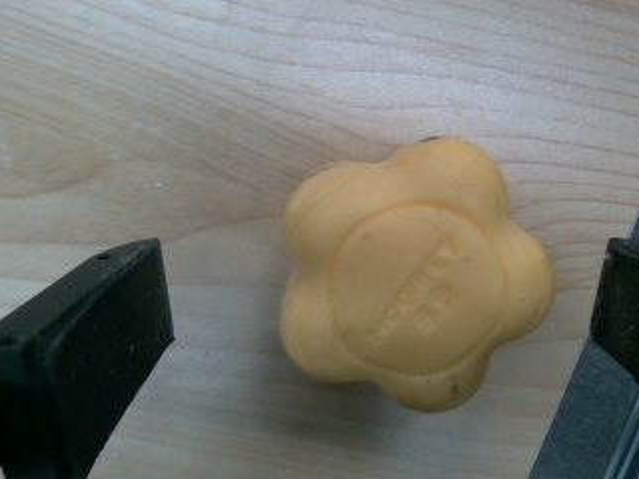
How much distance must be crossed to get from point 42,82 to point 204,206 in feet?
0.17

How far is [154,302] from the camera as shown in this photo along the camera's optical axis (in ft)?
0.27

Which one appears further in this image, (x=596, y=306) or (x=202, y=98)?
(x=202, y=98)

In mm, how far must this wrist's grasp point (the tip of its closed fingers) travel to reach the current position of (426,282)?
21

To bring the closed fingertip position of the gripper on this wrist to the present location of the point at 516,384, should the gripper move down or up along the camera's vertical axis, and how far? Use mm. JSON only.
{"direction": "down", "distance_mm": 39}

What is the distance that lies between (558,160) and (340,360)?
0.08 m

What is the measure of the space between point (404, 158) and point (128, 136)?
76 mm

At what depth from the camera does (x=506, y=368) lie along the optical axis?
12.9 cm

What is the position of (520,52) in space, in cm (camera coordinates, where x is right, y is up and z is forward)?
(5.4, 5.0, 11.2)

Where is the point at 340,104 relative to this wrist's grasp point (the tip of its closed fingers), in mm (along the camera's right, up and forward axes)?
(-13, 43, 6)

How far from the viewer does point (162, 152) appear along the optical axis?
12.2 centimetres

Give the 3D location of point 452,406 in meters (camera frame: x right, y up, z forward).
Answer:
(0.031, -0.039, 0.098)

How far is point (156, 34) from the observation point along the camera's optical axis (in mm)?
116

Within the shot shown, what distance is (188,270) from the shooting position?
126 mm

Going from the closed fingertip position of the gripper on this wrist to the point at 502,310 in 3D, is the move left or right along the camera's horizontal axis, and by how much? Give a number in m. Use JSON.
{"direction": "right", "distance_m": 0.022}

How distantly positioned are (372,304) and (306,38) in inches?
2.83

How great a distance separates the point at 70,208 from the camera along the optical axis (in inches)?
4.95

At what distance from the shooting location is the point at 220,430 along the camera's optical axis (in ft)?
0.44

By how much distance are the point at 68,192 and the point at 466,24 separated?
0.383ft

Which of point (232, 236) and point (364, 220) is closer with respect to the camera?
point (364, 220)

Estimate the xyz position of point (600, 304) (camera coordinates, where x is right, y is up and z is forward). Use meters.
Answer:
(0.057, -0.013, 0.083)

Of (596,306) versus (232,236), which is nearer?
(596,306)

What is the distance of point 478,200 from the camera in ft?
0.29

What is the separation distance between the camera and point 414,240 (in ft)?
0.29

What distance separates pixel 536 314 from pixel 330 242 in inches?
1.94
